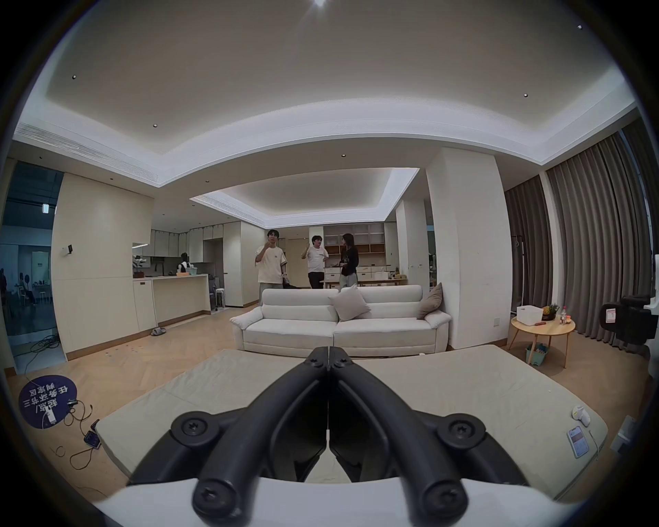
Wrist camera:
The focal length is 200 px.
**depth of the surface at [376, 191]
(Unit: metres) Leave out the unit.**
4.138

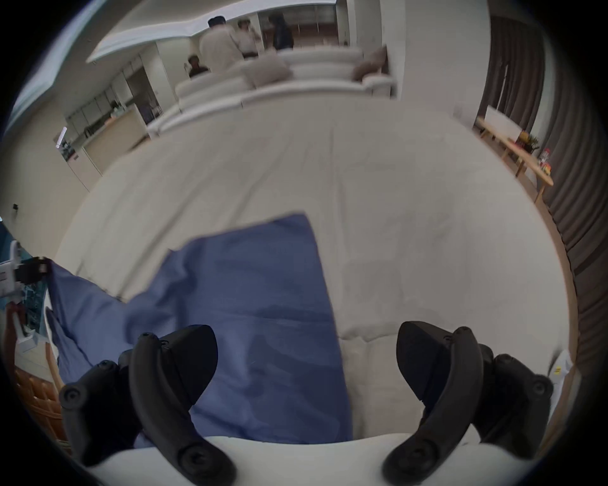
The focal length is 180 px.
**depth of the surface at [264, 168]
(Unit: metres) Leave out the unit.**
0.245

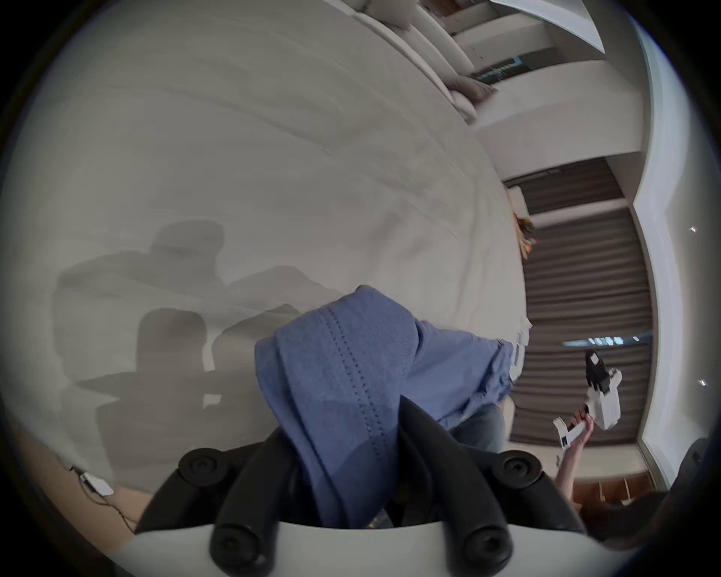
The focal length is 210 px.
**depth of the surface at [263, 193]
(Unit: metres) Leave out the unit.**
0.130

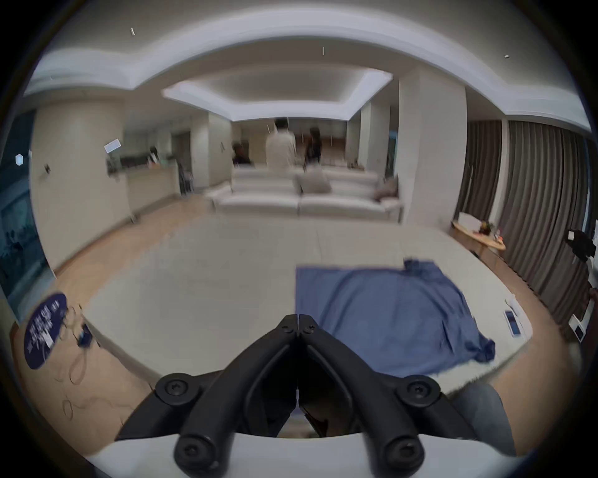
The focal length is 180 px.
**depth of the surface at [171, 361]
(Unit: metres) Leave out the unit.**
0.286

